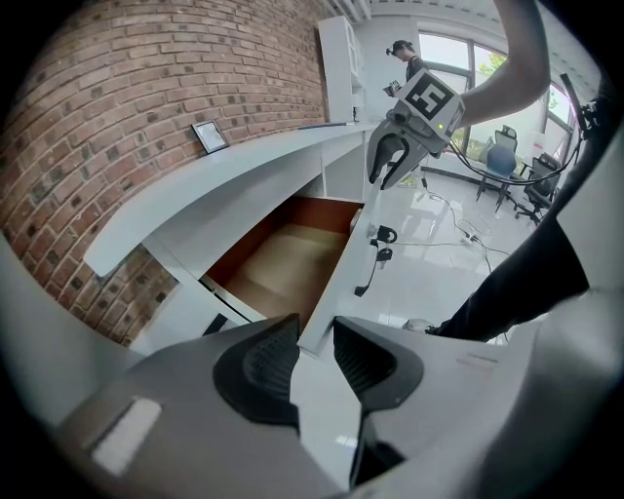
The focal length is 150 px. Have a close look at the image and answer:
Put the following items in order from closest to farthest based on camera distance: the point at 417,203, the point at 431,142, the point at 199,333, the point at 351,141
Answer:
the point at 431,142
the point at 351,141
the point at 199,333
the point at 417,203

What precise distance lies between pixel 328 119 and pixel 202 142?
1441 mm

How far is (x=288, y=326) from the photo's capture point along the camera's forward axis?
8.4 centimetres

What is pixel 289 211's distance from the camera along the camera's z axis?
0.404 metres

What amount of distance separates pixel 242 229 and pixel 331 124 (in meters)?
0.564

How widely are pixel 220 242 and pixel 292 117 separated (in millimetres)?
1178

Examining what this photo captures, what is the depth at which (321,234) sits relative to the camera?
38.3cm

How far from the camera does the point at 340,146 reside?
1.240 feet

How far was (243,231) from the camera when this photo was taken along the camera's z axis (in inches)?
6.44

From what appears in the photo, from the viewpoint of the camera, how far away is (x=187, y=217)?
102mm

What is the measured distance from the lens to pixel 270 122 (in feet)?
2.340

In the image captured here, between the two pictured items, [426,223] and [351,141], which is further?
[426,223]

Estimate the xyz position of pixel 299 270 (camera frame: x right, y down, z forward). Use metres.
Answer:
(-0.030, 0.052, 0.299)

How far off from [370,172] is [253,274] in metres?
0.313

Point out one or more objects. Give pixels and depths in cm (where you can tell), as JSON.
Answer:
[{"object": "brick wall", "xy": [118, 128]}, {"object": "open drawer", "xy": [284, 258], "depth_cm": 32.6}]

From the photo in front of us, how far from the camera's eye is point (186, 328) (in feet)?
1.626

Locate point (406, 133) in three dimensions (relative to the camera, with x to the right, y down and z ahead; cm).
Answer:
(15.0, -18.3, 18.0)

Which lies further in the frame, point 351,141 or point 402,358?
point 351,141
